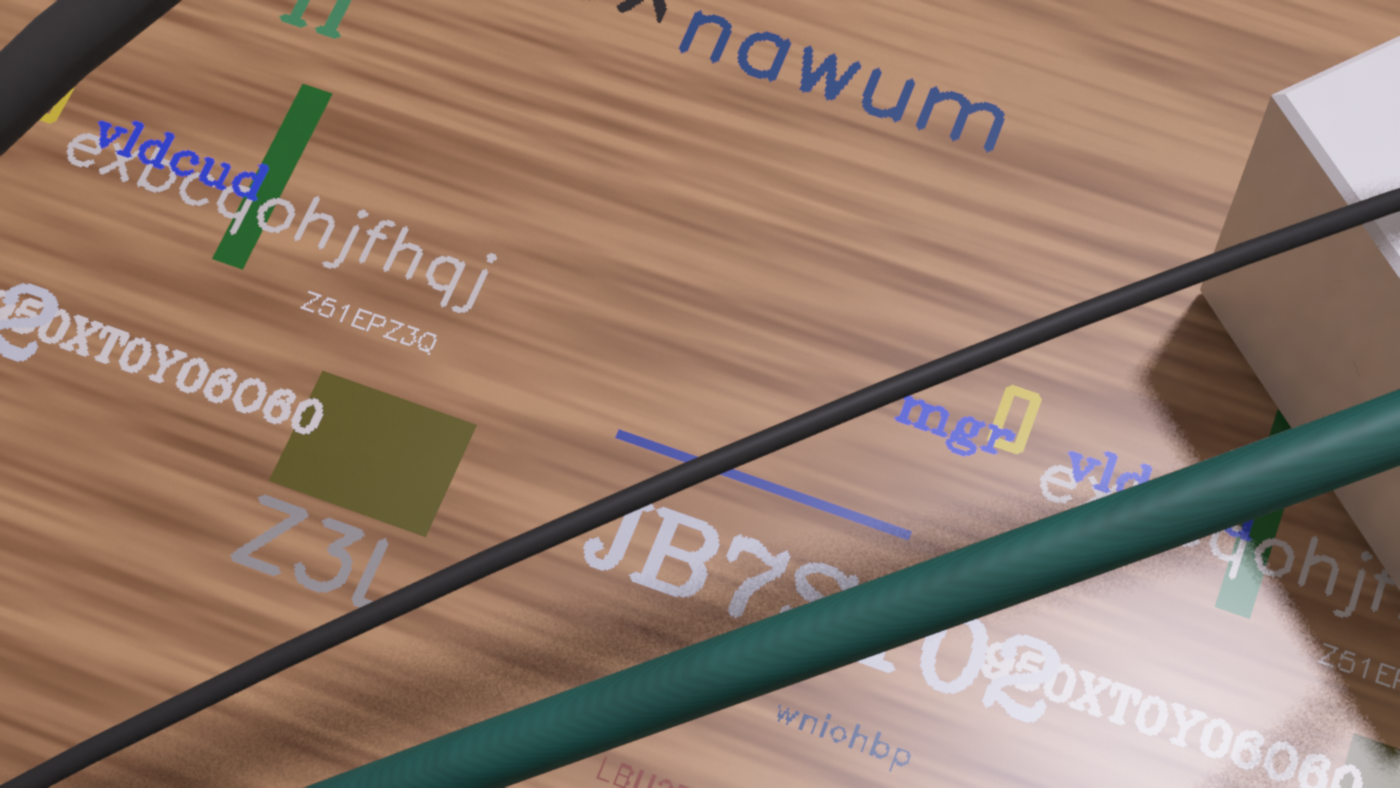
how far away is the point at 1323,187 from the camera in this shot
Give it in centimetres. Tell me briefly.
Somewhere near 59.0 centimeters.
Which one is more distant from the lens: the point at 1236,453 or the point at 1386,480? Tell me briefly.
The point at 1386,480 is farther.
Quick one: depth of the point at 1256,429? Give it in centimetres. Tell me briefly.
It's 66.6 centimeters away.
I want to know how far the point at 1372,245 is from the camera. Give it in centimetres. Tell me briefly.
58.1 centimeters.
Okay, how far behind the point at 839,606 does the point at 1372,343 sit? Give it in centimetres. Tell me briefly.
21.5 centimeters behind.
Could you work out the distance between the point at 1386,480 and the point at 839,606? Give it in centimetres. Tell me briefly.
That's roughly 27.8 centimeters.
